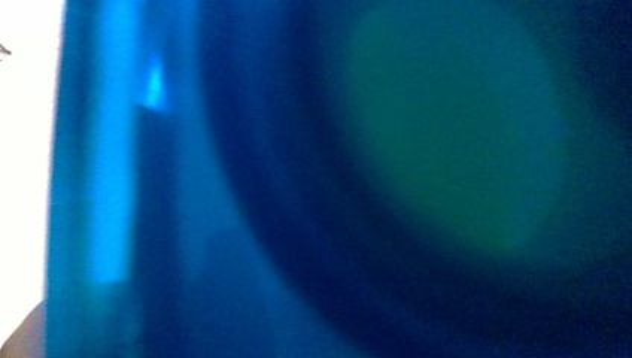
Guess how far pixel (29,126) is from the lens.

0.24 metres

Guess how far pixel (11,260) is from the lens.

0.21 metres

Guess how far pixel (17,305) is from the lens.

0.20 metres

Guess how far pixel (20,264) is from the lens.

0.21 metres

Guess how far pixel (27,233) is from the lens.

0.21 metres

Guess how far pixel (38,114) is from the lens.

0.24 metres

